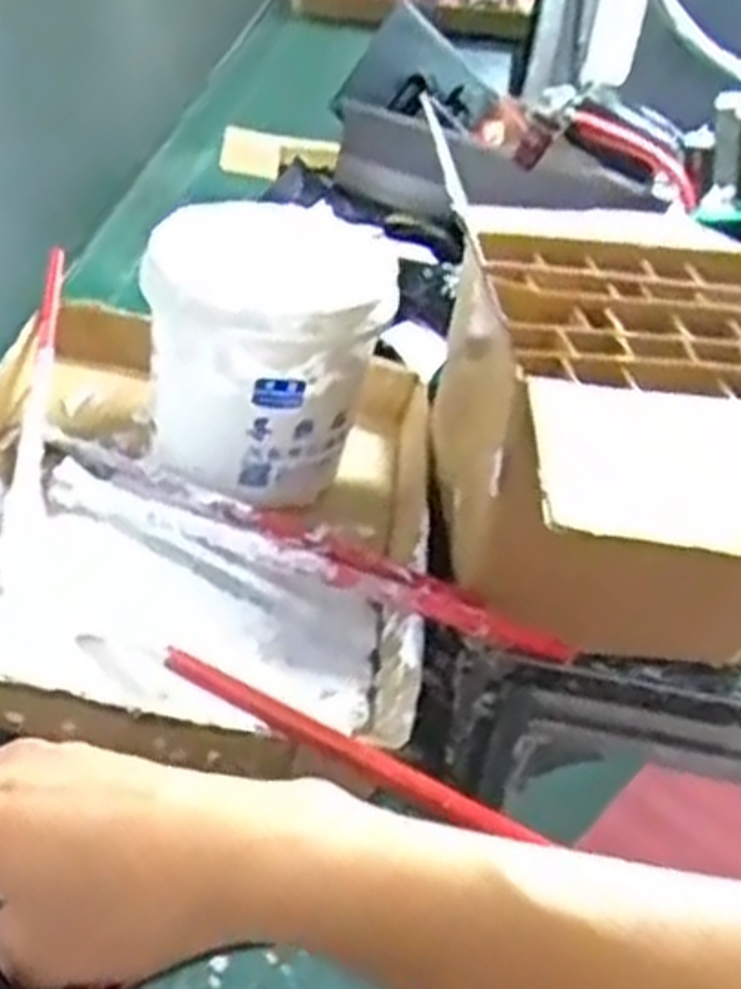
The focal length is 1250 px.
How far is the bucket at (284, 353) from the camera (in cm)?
64.4
